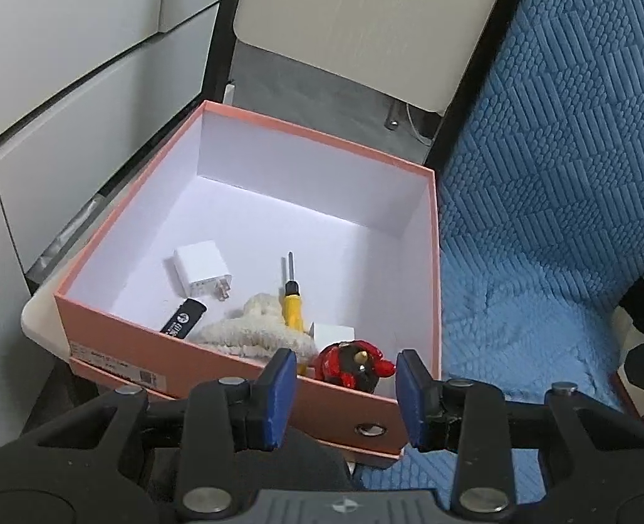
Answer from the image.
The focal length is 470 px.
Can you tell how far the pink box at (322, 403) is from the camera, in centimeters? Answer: 34.5 centimeters.
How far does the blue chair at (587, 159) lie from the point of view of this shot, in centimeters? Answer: 51.6 centimeters.
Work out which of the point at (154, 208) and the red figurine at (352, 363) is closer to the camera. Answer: The red figurine at (352, 363).
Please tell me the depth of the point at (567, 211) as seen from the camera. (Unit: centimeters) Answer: 57.1 centimeters.
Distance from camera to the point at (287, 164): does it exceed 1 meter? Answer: No.
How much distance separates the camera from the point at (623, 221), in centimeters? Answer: 55.0 centimeters.
